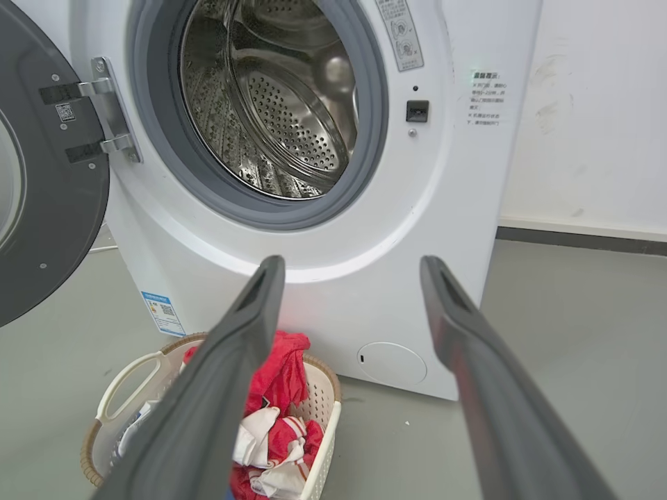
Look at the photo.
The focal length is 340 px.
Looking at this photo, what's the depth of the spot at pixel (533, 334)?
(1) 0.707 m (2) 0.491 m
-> 1
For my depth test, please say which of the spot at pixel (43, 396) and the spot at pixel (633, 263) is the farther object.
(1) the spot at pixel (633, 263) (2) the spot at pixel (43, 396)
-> 1
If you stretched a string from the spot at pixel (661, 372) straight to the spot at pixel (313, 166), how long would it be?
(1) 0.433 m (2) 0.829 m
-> 2
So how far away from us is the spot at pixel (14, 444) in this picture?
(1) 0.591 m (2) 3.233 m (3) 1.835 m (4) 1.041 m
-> 1
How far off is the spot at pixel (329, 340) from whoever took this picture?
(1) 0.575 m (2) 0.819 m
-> 1
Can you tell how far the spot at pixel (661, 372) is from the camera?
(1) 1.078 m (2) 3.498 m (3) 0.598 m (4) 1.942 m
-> 3
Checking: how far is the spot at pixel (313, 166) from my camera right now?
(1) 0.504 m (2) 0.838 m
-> 2
